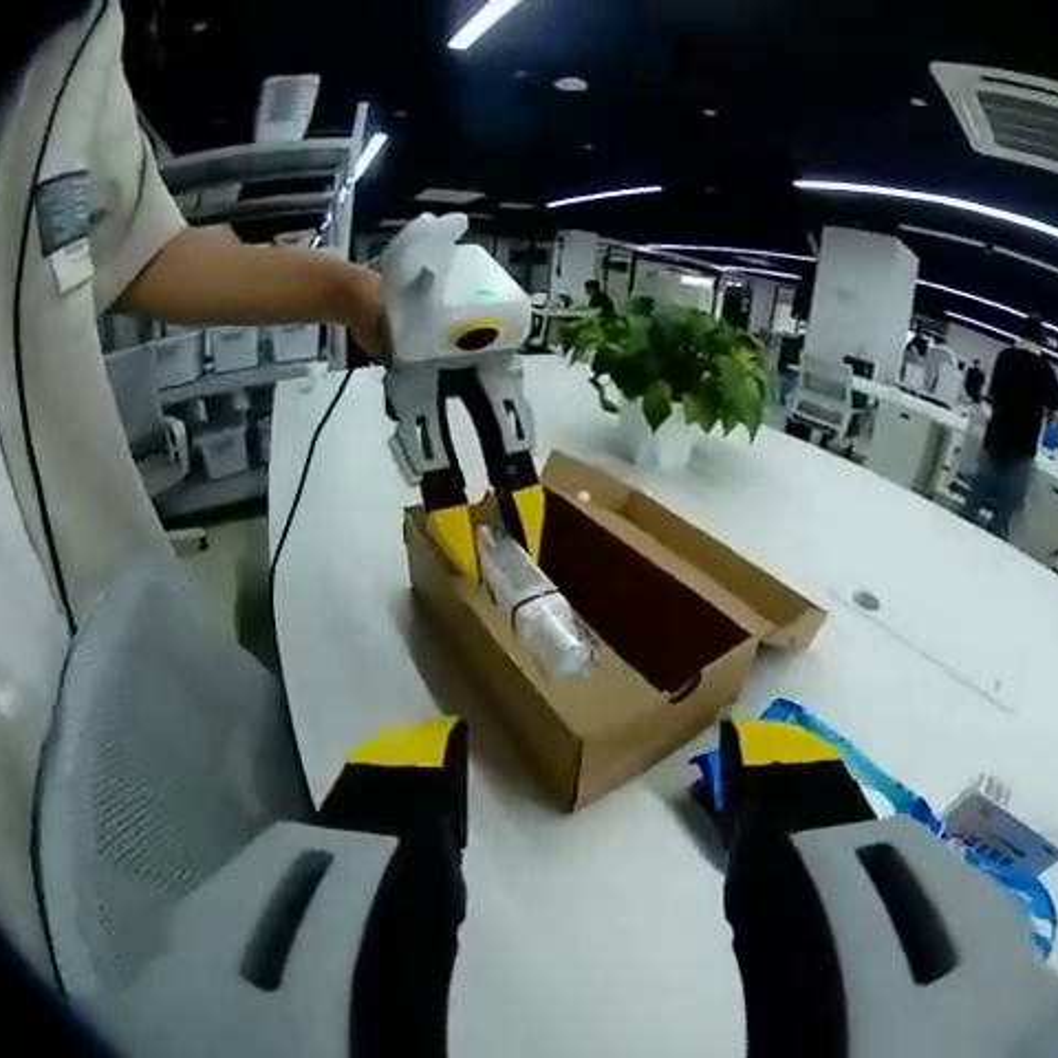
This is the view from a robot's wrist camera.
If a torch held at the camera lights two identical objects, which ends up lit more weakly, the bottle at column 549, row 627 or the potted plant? The potted plant.
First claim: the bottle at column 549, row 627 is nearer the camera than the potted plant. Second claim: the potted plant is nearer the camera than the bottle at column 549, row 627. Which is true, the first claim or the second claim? The first claim.
